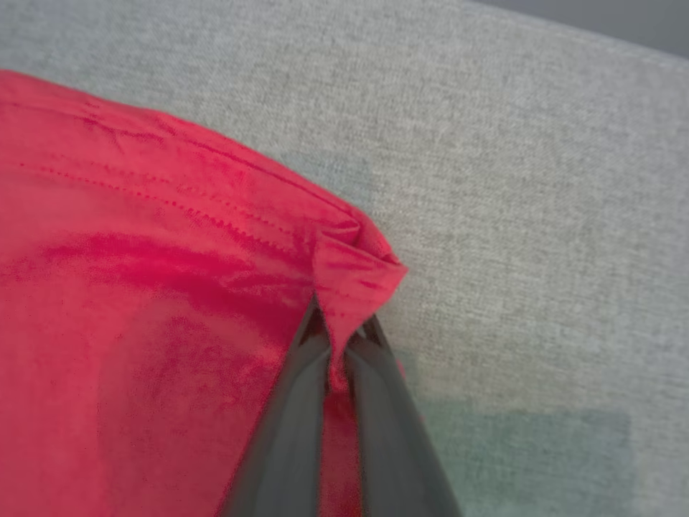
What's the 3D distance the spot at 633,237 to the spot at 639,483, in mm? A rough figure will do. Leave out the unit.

74

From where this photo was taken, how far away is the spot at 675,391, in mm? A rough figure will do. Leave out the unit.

106

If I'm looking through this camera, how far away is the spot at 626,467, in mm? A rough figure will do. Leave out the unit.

105

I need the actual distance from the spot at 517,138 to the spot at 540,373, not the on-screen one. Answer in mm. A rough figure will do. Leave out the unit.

71

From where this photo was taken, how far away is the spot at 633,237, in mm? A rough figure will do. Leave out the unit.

109

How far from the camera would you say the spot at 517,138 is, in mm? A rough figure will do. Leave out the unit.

111

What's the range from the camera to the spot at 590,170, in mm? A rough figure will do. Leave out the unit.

111

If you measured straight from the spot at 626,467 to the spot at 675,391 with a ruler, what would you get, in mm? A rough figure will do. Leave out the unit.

27

